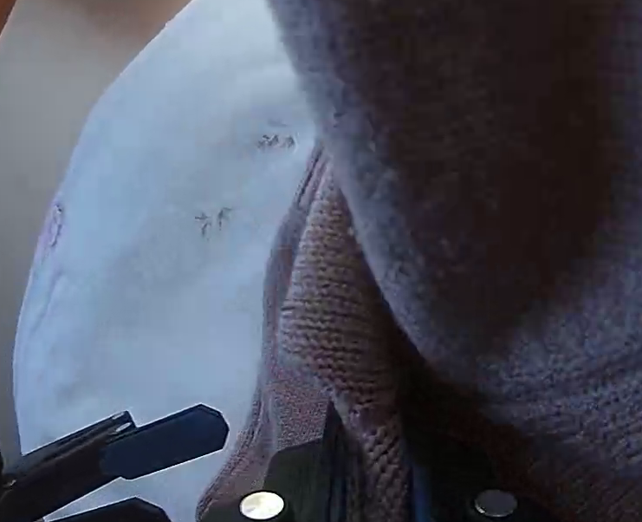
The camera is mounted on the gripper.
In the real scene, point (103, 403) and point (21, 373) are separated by 24.6 cm, point to point.
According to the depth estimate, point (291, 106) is 35.8 cm from the camera.
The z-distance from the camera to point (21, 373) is 55.4 cm.
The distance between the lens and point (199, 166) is 39.1 cm.
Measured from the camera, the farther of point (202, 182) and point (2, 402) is point (2, 402).
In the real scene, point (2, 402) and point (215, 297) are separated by 106.6 cm, point to point.
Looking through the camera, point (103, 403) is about 39.1 cm away.
